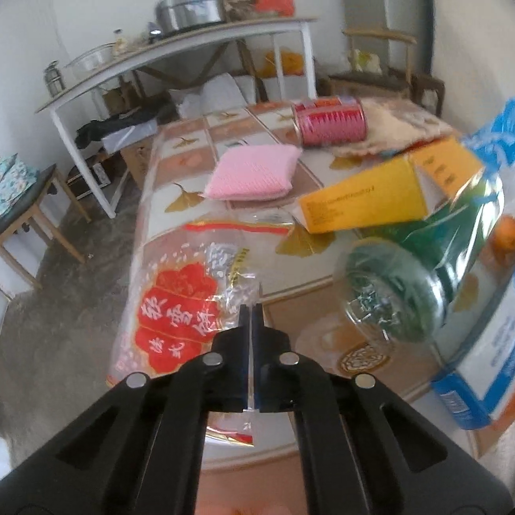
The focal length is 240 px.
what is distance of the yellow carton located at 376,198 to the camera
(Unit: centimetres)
11.4 centimetres.

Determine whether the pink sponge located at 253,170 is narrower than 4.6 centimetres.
No.

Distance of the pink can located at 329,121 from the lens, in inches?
10.0 inches.

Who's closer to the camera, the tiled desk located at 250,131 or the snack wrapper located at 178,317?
The snack wrapper.

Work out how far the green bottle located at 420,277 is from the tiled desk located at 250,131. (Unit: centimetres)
37.9 centimetres.

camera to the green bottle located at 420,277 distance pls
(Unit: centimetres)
8.4 centimetres.

